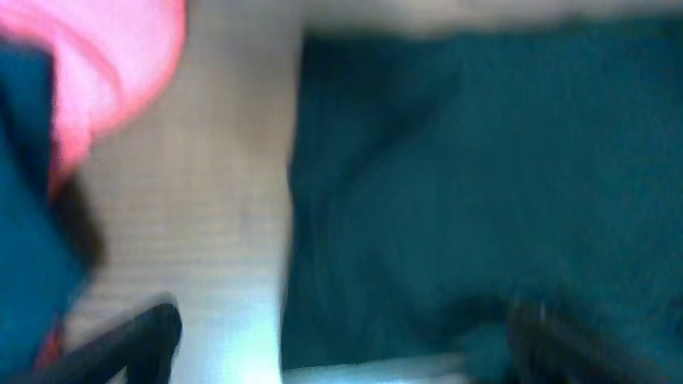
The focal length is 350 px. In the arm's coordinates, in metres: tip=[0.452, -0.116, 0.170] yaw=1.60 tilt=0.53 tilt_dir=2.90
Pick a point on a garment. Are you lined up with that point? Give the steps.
Garment: at (112, 41)
Where the gripper would land: (308, 247)
Error right in the picture ~ -0.145 m
Error up in the picture ~ 0.150 m
Picture right, in the arm's axes = (cos(yaw), sin(yaw)) = (cos(1.60), sin(1.60)) = (-0.029, 1.000)
Picture up, in the arm's axes = (-sin(yaw), cos(yaw)) = (-1.000, -0.029)
Move = error right * picture right + error up * picture up = -0.145 * (-0.029, 1.000) + 0.150 * (-1.000, -0.029) = (-0.146, -0.149) m
Goal = tip + move = (0.452, -0.116) + (-0.146, -0.149) = (0.306, -0.265) m
Length of the move = sqrt((-0.146)**2 + (-0.149)**2) = 0.209 m
Lined up (within 0.02 m)? 0.209 >= 0.02, so no
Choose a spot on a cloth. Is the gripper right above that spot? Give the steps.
Cloth: at (41, 272)
Where the gripper would land: (308, 247)
Error right in the picture ~ -0.167 m
Error up in the picture ~ -0.011 m
Picture right, in the arm's axes = (cos(yaw), sin(yaw)) = (cos(1.60), sin(1.60)) = (-0.029, 1.000)
Picture up, in the arm's axes = (-sin(yaw), cos(yaw)) = (-1.000, -0.029)
Move = error right * picture right + error up * picture up = -0.167 * (-0.029, 1.000) + (-0.011) * (-1.000, -0.029) = (0.016, -0.167) m
Goal = tip + move = (0.452, -0.116) + (0.016, -0.167) = (0.468, -0.283) m
Length of the move = sqrt(0.016**2 + (-0.167)**2) = 0.168 m
Lined up (within 0.02 m)? 0.168 >= 0.02, so no
